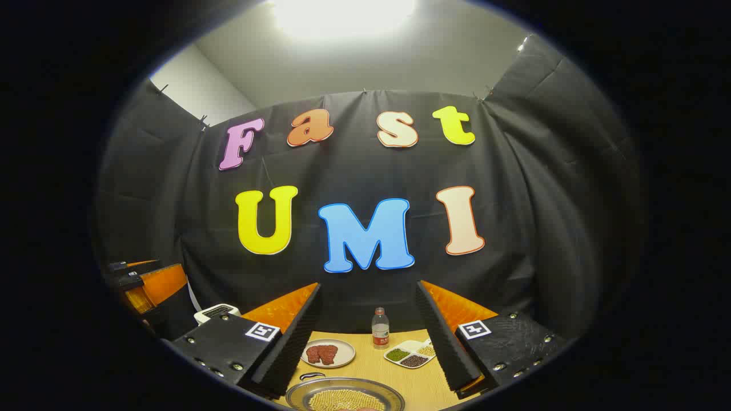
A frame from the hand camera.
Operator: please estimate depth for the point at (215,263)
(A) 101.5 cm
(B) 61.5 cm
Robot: (B)
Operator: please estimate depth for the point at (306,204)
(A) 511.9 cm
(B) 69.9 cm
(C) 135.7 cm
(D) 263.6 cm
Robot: (B)
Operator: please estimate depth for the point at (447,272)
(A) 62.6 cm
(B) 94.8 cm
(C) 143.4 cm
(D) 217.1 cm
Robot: (A)
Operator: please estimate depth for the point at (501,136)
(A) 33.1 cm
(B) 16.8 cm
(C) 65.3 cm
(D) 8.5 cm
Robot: (C)
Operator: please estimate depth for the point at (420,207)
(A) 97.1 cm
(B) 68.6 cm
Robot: (B)
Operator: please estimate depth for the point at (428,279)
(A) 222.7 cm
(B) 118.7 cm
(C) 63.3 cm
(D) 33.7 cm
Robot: (C)
